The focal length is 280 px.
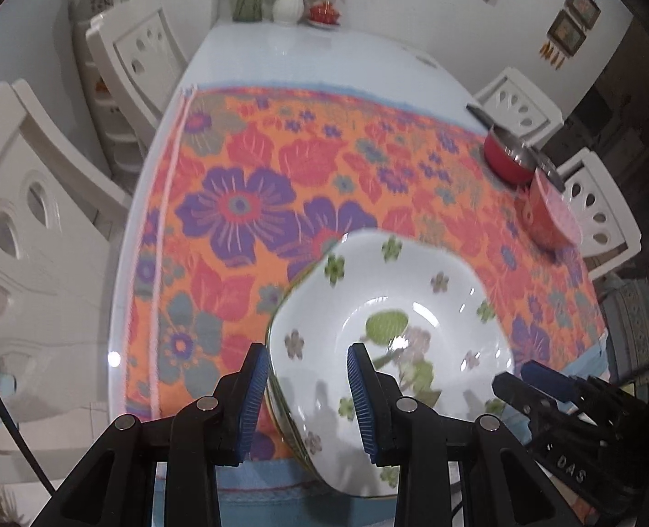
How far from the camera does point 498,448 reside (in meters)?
0.052

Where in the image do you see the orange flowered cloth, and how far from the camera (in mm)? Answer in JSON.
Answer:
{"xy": [290, 188], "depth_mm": 273}

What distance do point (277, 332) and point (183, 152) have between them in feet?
0.762

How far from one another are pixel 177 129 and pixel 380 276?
0.287m

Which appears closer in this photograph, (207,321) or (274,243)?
(207,321)

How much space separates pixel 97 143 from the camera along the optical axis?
85.1cm

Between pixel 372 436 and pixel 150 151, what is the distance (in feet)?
1.155

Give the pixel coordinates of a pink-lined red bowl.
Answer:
(552, 213)

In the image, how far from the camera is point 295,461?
0.159 meters

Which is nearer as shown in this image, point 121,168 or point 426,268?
point 426,268

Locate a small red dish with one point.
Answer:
[323, 10]

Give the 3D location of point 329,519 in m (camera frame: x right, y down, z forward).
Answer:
(0.008, 0.189, 0.144)

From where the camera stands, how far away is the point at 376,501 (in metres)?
0.158

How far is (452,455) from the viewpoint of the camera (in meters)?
0.062

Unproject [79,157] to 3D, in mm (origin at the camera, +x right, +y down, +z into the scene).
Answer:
(-302, -141, 231)

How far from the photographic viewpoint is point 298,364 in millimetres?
160

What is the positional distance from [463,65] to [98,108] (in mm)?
1483

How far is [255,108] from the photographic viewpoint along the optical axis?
330mm

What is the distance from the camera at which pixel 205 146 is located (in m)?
0.274

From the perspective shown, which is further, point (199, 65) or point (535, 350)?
point (199, 65)
